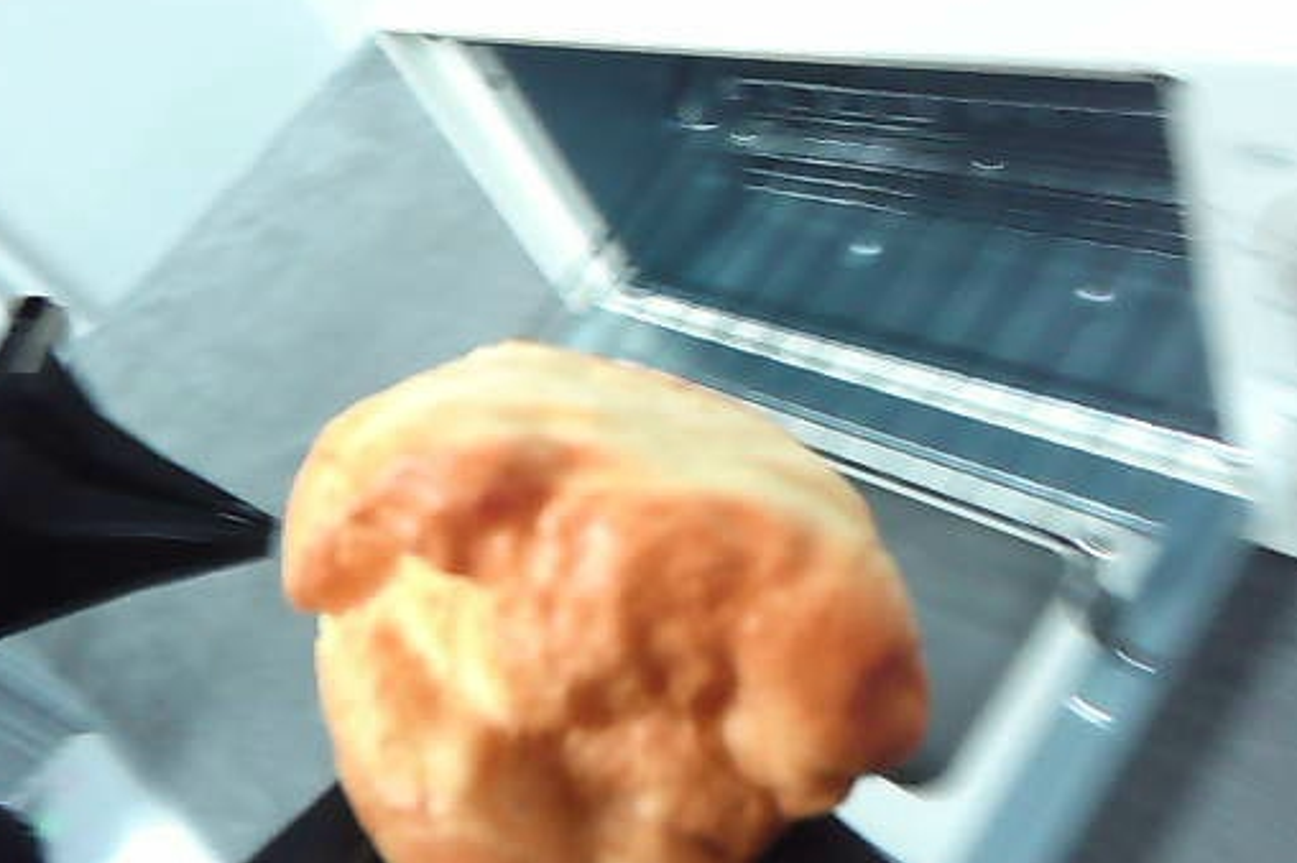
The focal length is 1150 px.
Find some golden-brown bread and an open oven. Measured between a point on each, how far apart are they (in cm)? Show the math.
Golden-brown bread: pixel (591, 631), depth ≈ 8.0 cm
Open oven: pixel (922, 169), depth ≈ 47.9 cm
Difference in the image plane ≈ 20.1 cm
Depth difference = 47.9 − 8.0 = 39.9 cm
Straight-line distance = √(difference in the image plane² + depth difference²) = √(20.1² + 39.9²) = 44.7 cm
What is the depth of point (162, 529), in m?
0.341
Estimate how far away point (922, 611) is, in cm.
40.6
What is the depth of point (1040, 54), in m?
0.246
